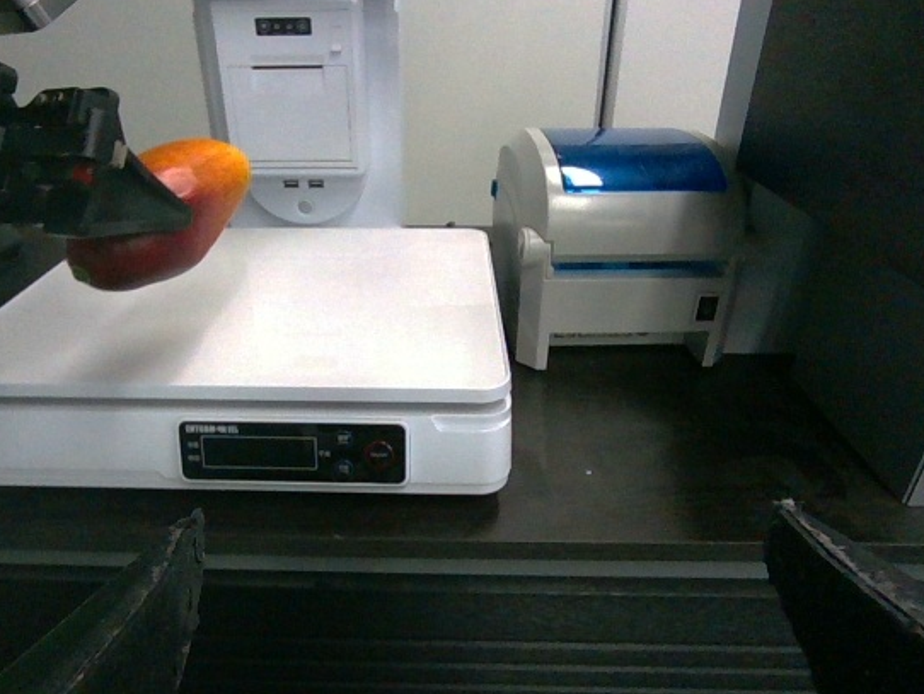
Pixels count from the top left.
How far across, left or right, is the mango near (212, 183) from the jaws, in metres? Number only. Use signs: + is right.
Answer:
-0.116
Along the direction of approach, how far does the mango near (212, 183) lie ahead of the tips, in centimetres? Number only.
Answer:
28.0
